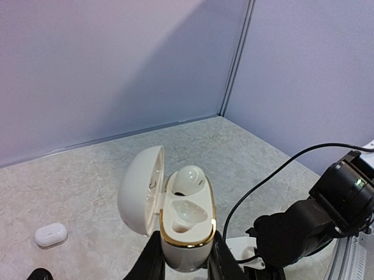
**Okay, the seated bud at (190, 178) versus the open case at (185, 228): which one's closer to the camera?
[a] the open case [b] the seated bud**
[a] the open case

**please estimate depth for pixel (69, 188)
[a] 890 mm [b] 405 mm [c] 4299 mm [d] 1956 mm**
[b] 405 mm

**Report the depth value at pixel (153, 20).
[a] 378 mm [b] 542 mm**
[b] 542 mm

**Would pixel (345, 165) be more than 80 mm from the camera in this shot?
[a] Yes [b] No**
[a] Yes

